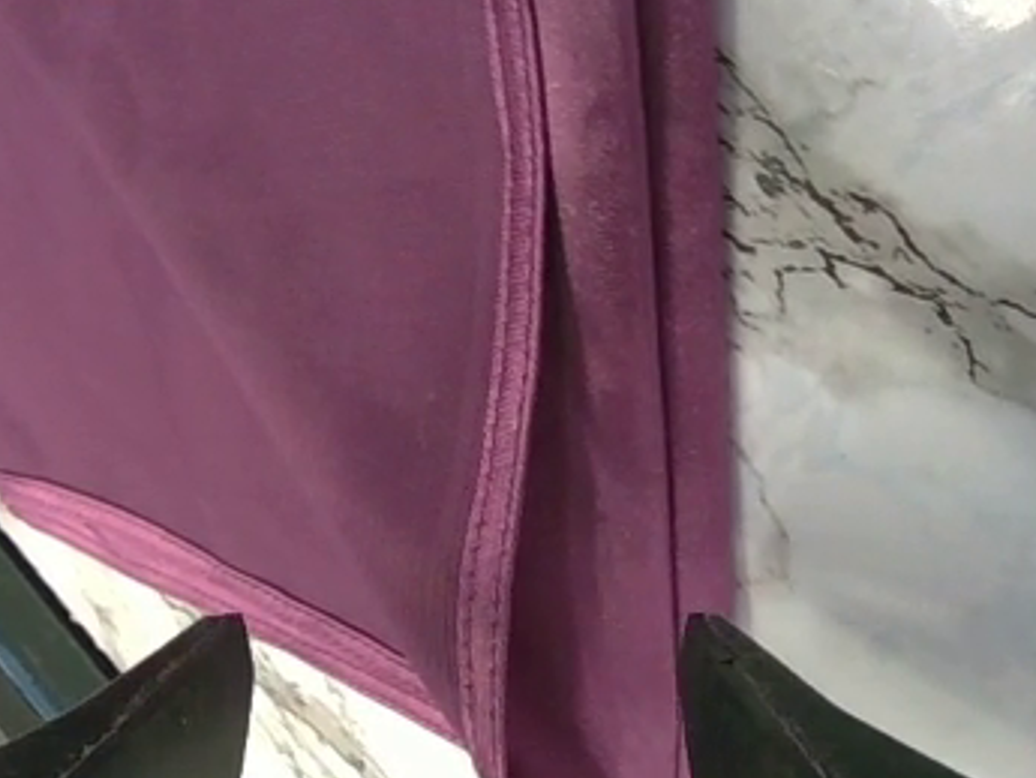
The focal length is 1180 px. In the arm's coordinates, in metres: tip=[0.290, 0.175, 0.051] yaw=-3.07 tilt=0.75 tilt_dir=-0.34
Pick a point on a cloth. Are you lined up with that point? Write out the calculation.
Cloth: at (277, 88)
Where the gripper would land if lowered straight down: (607, 530)
Offset right in the picture ≈ -0.066 m
Offset up in the picture ≈ 0.050 m
Picture right, in the arm's axes = (cos(yaw), sin(yaw)) = (cos(-3.07), sin(-3.07)) = (-0.997, -0.072)
Picture up, in the arm's axes = (-sin(yaw), cos(yaw)) = (0.072, -0.997)
Move = offset right × picture right + offset up × picture up = -0.066 × (-0.997, -0.072) + 0.050 × (0.072, -0.997) = (0.069, -0.045) m
Goal = tip + move = (0.290, 0.175) + (0.069, -0.045) = (0.359, 0.130) m
Distance to move = √(0.069² + (-0.045)²) = 0.082 m
Lined up (within 0.02 m)? 0.082 ≥ 0.02, so no
